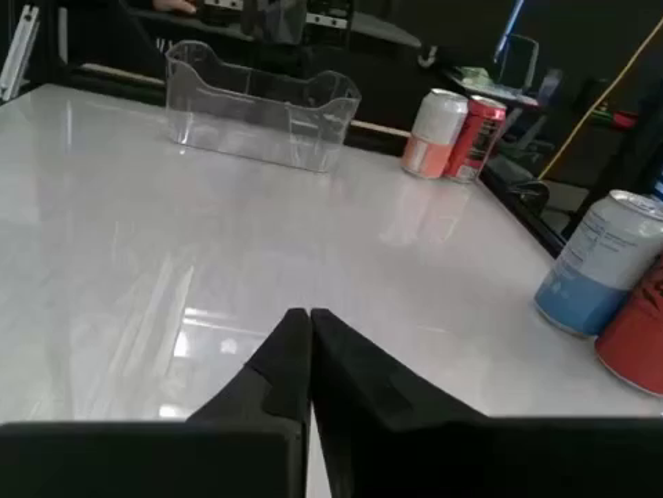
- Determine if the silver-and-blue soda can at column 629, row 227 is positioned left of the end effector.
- no
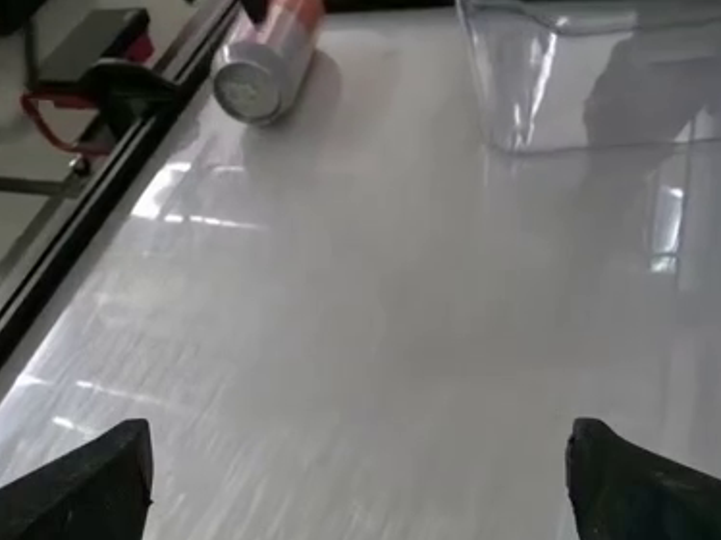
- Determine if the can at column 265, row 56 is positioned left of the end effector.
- yes
